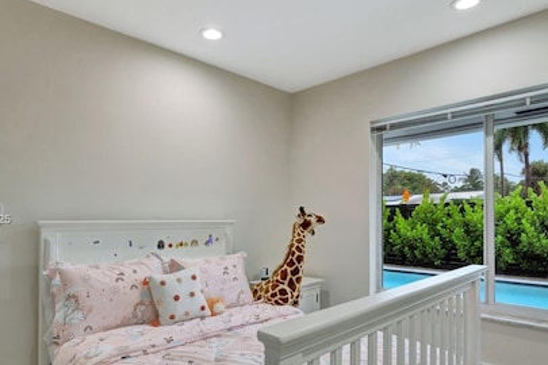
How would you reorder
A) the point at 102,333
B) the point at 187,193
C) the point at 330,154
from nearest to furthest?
the point at 102,333
the point at 187,193
the point at 330,154

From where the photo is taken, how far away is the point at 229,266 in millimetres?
2755

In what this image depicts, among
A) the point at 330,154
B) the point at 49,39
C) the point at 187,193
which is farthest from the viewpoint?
the point at 330,154

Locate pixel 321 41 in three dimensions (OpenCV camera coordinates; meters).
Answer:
(0.35, -1.04, 2.96)

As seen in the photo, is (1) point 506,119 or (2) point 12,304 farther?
(1) point 506,119

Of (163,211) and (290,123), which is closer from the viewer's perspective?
(163,211)

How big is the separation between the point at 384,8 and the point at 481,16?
2.18 ft

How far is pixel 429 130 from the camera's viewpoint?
10.8 ft

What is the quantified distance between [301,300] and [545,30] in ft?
8.48

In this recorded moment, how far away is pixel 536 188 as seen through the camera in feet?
8.98

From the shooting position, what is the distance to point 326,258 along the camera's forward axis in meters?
3.66

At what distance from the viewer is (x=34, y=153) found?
2.39 metres

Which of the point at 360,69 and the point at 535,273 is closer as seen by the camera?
the point at 535,273

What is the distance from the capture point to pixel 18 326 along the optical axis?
7.32ft

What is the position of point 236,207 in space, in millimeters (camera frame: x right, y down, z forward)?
(-349, 244, 3487)

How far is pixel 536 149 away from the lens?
2768mm

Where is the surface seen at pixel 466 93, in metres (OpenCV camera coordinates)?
(1.40, -0.63, 2.87)

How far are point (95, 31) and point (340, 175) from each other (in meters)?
2.27

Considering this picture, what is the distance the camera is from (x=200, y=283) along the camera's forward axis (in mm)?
2481

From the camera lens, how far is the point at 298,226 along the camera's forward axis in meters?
3.04

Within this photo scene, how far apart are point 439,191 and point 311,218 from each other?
113 centimetres

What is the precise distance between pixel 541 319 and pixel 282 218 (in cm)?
230

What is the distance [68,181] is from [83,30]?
103cm
